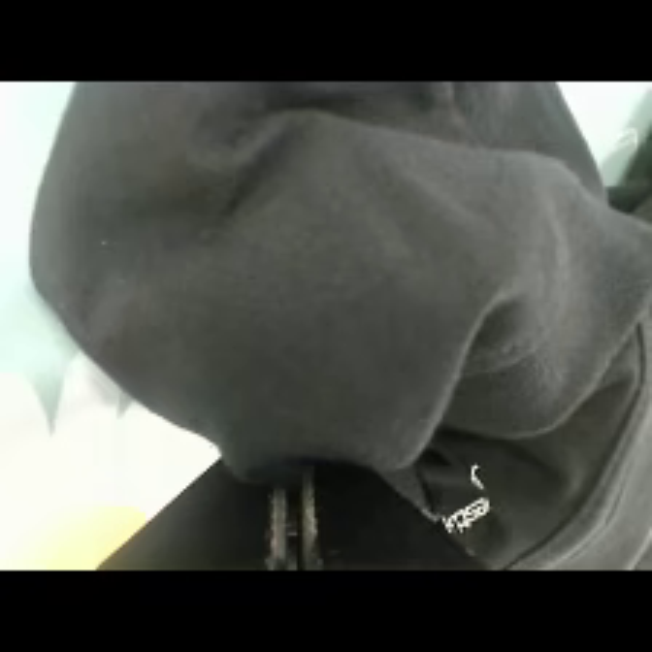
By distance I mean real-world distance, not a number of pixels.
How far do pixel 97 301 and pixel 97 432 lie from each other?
3.8 cm

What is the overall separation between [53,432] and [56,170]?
0.182ft

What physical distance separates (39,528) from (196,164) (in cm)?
8.7

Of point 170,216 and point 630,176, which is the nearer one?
point 170,216

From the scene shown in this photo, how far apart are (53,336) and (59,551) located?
5.5 centimetres

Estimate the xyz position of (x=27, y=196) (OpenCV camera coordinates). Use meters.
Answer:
(-0.047, -0.024, 0.120)

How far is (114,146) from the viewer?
122 millimetres

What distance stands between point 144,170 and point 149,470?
0.08m

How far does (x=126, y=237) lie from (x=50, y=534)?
0.238ft

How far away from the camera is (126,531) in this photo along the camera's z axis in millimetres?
170

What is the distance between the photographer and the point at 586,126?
23.4 centimetres

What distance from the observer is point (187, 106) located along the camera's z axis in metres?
0.12

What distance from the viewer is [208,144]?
127mm

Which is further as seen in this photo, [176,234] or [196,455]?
[196,455]

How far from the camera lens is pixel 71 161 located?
0.12 meters

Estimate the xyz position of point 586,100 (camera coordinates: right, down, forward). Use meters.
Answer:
(0.092, -0.077, 0.227)

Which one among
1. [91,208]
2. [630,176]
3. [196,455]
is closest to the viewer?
[91,208]

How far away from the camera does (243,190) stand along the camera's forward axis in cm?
12.7

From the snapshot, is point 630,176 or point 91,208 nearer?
point 91,208

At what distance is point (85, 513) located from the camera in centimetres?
16.0

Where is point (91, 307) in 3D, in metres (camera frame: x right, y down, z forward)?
(-0.039, -0.006, 0.129)

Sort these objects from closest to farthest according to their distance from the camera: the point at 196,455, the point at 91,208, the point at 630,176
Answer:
the point at 91,208
the point at 196,455
the point at 630,176

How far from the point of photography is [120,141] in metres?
0.12
